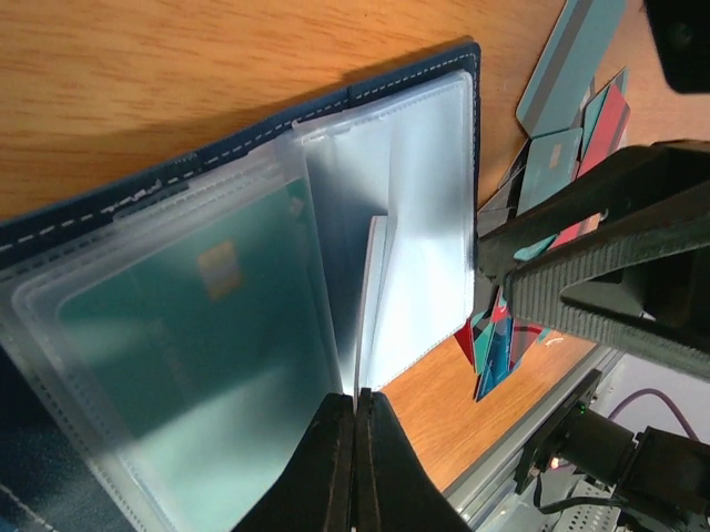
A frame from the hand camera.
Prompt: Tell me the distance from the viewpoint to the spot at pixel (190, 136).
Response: 86 millimeters.

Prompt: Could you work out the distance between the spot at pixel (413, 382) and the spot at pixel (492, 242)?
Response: 76 millimeters.

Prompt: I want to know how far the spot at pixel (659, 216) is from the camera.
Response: 121 millimeters.

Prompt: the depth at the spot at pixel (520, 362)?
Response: 293 millimeters.

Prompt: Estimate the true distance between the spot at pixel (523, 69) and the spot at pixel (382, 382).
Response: 130 millimeters.

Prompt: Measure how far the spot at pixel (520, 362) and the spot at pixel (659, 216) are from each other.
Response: 192 millimeters.

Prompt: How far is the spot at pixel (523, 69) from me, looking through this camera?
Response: 165 millimeters.

